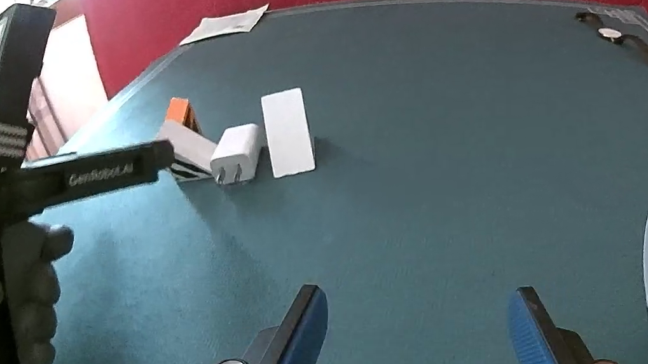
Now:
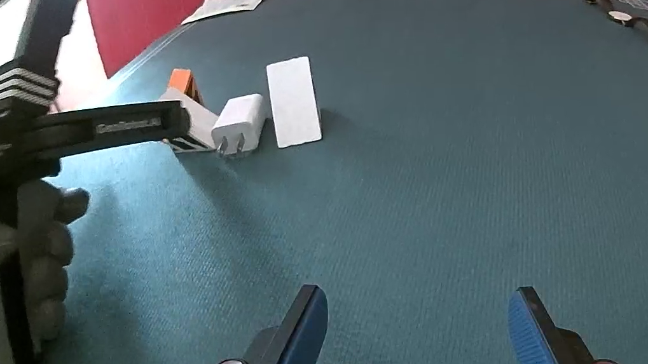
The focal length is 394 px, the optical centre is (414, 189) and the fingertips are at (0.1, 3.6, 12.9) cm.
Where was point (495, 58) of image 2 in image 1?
[483, 82]
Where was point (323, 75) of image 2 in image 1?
[316, 103]
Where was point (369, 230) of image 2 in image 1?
[360, 258]
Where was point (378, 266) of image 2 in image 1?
[369, 292]
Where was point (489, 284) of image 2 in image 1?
[472, 309]
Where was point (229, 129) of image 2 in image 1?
[227, 160]
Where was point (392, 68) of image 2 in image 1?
[383, 95]
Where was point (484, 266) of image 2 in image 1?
[468, 291]
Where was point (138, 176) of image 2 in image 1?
[141, 202]
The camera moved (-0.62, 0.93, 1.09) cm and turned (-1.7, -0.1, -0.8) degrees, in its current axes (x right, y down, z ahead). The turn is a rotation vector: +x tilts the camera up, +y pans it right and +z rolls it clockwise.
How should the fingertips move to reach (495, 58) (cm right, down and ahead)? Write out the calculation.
In image 1: (483, 82)
Lens distortion: too large to triangulate
Depth by eye ≈ 31.6 cm
Right of the camera ≈ 6.9 cm
Down from the camera ≈ -11.1 cm
Offset = (right, down, depth) - fingertips = (6.9, -11.1, 31.6) - (0.1, 3.6, 12.9) = (6.8, -14.7, 18.7) cm
Would the fingertips close on that exact spot? no
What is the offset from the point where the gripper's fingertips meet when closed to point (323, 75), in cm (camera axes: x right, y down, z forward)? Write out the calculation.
In image 1: (316, 103)
Lens distortion: too large to triangulate
Depth by eye ≈ 31.3 cm
Right of the camera ≈ -7.6 cm
Down from the camera ≈ -9.5 cm
Offset = (right, down, depth) - fingertips = (-7.6, -9.5, 31.3) - (0.1, 3.6, 12.9) = (-7.7, -13.1, 18.4) cm
Would the fingertips close on that exact spot? no
